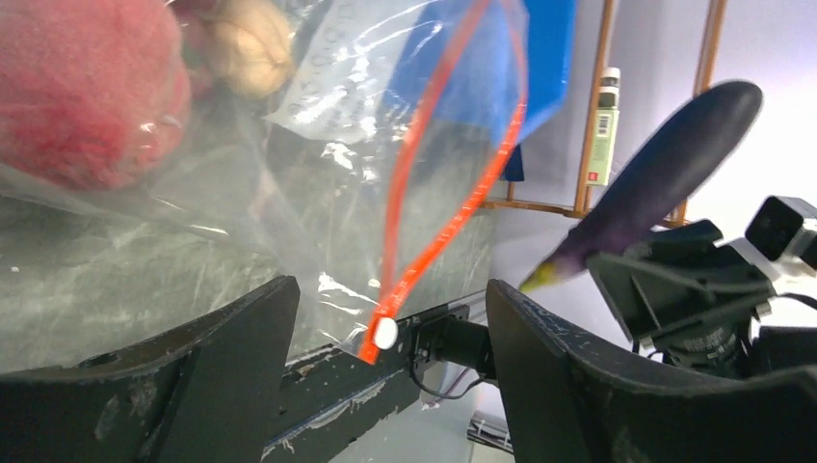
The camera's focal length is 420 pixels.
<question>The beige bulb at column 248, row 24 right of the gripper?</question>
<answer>No.</answer>
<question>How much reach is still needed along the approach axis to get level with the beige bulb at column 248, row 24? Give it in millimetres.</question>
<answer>117 millimetres.</answer>
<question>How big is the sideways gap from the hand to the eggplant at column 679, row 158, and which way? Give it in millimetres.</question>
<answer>179 millimetres to the right.</answer>
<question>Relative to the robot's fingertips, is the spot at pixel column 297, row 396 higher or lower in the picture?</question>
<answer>Lower.</answer>
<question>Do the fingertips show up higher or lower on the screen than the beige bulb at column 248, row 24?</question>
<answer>Lower.</answer>
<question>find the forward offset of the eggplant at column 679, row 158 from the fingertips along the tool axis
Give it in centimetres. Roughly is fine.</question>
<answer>12 centimetres.</answer>
